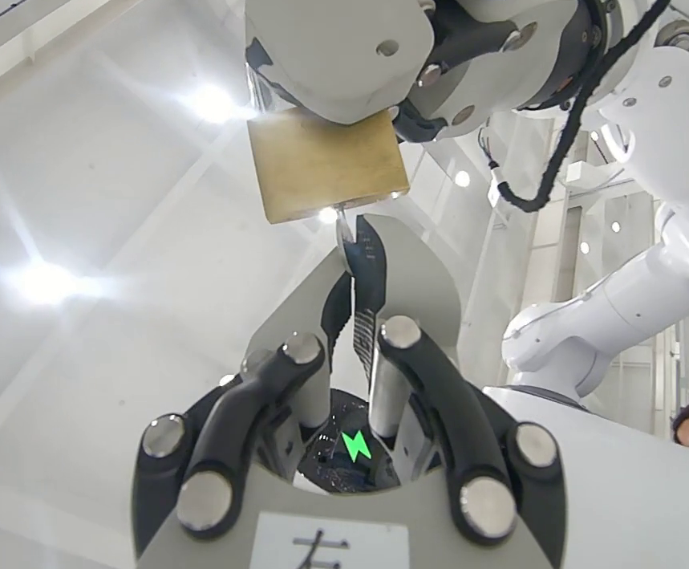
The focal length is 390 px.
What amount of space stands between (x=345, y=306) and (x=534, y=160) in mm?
6922

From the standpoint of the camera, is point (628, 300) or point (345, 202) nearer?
point (345, 202)

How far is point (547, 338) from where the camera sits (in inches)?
20.73

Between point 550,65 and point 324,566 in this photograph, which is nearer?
point 324,566

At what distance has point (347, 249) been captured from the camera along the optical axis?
0.14 m

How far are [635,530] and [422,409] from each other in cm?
38.8

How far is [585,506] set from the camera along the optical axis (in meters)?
0.38

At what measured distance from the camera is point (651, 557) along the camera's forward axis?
1.047 ft

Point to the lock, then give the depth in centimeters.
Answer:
[326, 173], 12.9 centimeters

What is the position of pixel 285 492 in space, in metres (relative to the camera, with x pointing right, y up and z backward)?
(-0.011, -0.038, -0.074)

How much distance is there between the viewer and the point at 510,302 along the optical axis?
212.17 inches

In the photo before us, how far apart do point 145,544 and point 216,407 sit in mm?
27

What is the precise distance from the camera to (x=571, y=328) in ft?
1.69

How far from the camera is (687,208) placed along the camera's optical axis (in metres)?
0.35

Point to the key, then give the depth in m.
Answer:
[346,237], 0.138 m

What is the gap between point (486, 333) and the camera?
4.72 meters

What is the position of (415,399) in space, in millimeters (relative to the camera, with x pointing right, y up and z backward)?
(17, -27, -95)

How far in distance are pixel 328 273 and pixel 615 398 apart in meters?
6.37

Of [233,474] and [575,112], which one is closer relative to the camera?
[233,474]
